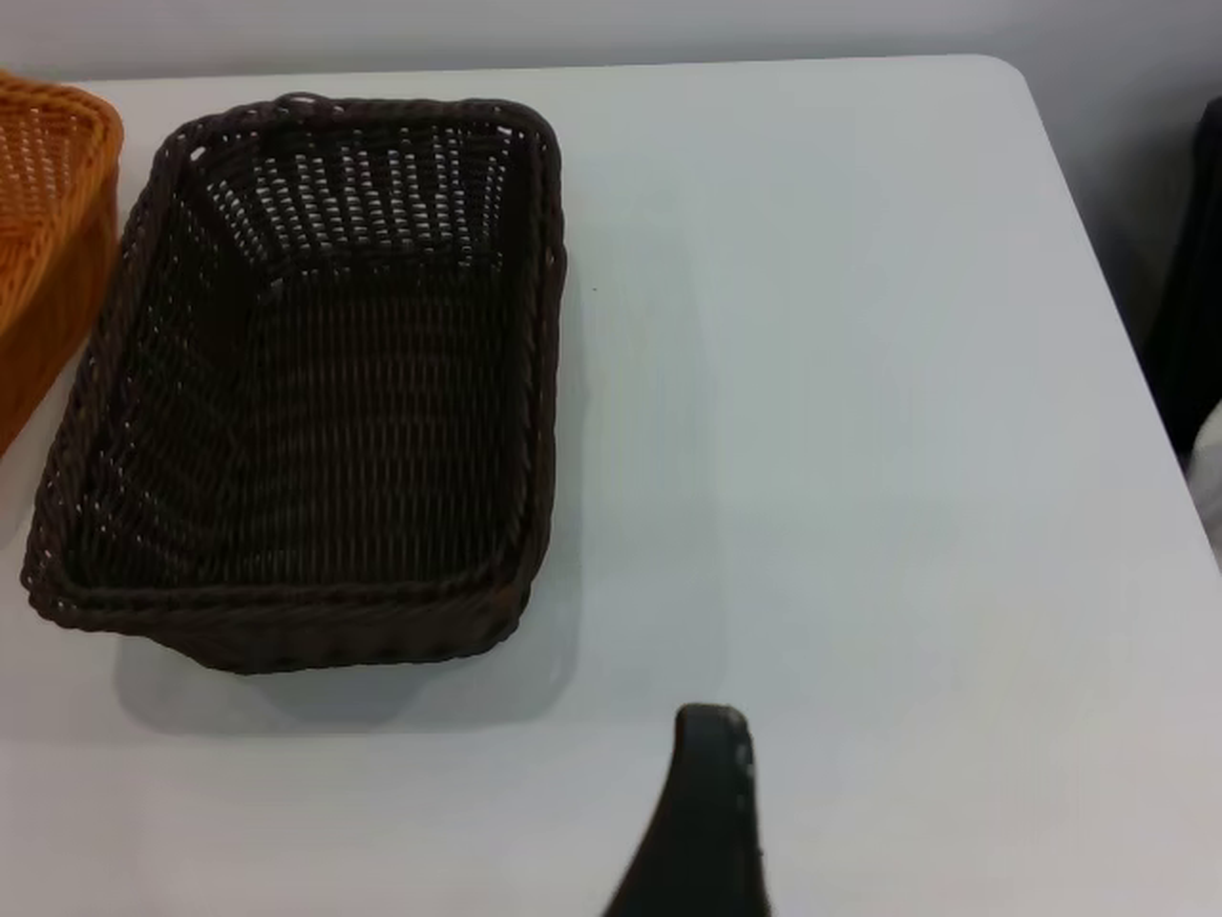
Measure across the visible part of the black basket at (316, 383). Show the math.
True span ≈ 20.0 cm
Opposite edges: (79, 372), (556, 396)
Span in pixels = √((556 - 79)² + (396 - 372)²) = 478 px
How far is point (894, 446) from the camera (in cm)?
55.4
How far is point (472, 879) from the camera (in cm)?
44.8
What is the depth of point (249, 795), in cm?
46.8
